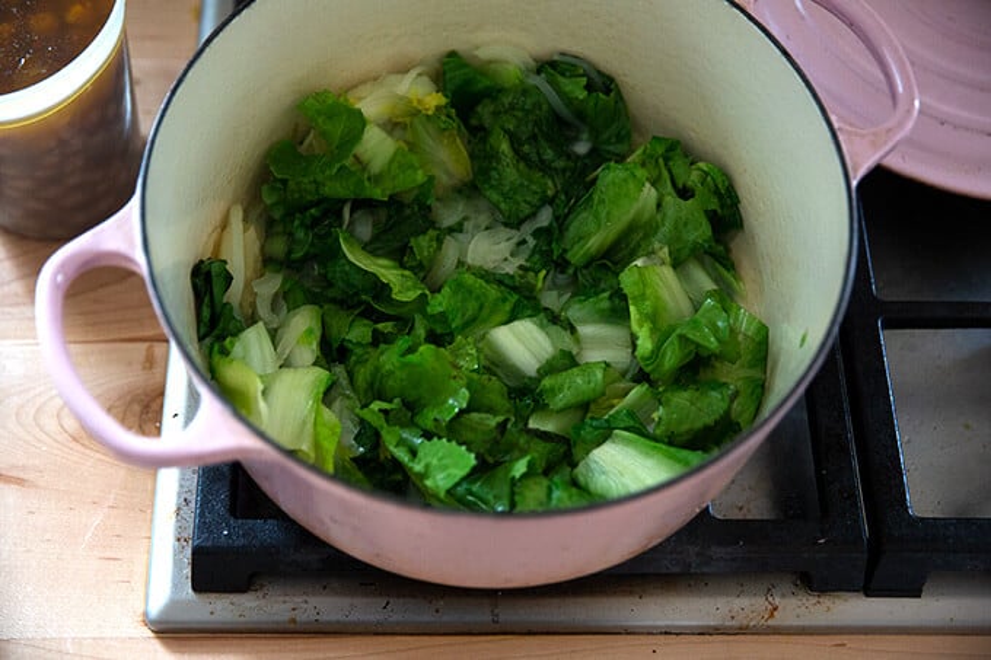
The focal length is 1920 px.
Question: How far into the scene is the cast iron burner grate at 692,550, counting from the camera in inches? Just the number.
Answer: 28.9

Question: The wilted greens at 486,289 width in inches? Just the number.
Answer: 8.8

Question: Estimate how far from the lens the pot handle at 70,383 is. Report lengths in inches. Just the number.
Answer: 24.5

